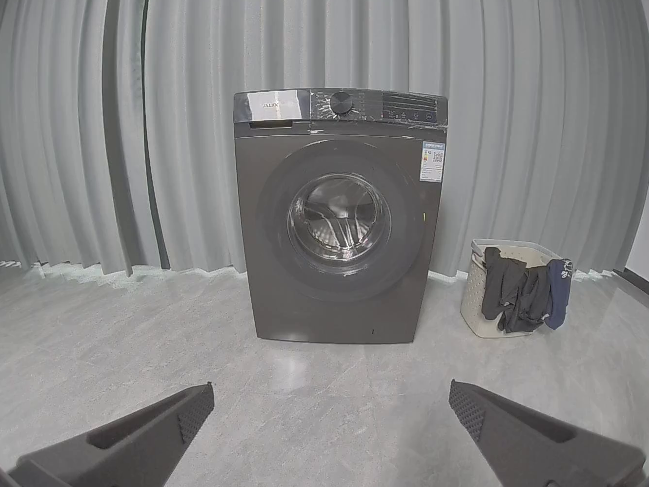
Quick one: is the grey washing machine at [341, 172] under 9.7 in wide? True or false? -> False
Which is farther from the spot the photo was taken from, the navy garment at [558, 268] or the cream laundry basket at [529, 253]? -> Farther: the cream laundry basket
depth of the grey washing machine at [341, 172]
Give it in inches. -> 26.6 in.
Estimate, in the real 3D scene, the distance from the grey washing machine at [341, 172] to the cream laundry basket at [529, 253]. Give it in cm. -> Somewhere around 97.9 cm.
